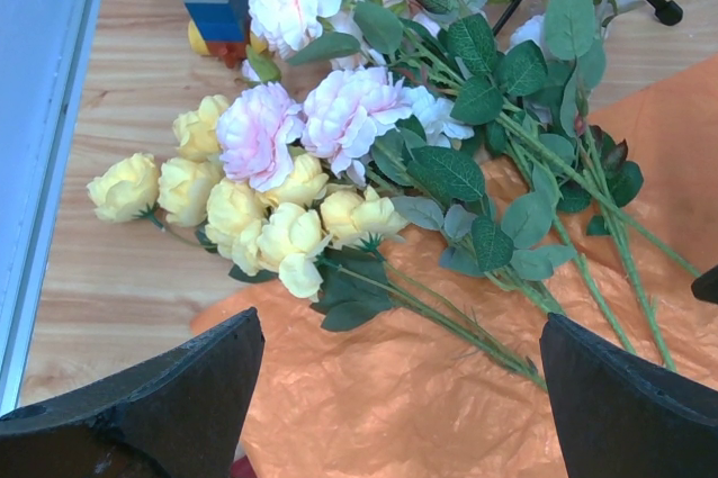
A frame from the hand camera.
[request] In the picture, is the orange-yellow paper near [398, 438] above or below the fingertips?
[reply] below
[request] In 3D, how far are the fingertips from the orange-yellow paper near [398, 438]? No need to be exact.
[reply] ~0.20 meters
